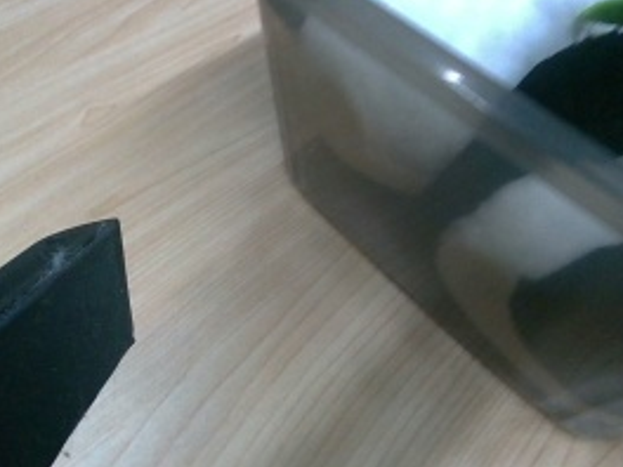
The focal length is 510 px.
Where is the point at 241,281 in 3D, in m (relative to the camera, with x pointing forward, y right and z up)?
(0.231, -0.031, -0.022)

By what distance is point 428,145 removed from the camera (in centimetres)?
15.8

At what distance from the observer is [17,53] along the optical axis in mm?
312

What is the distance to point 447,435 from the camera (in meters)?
0.196

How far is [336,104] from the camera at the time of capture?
183 millimetres

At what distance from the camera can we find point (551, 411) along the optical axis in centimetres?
19.8

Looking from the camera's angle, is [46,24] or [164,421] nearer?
[164,421]

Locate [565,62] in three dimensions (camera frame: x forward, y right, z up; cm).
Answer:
(14.6, 7.4, 5.0)

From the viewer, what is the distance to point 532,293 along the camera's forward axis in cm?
16.3

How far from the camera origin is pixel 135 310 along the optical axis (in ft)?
0.730

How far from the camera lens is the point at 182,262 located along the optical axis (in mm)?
235

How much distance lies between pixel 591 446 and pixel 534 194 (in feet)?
0.392

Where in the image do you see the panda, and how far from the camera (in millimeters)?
(489,1), 150 millimeters

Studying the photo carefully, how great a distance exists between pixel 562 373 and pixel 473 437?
43 mm

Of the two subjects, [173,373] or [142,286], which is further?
[142,286]

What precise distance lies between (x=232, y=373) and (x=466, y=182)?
4.69 inches

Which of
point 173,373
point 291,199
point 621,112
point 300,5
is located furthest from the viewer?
point 291,199
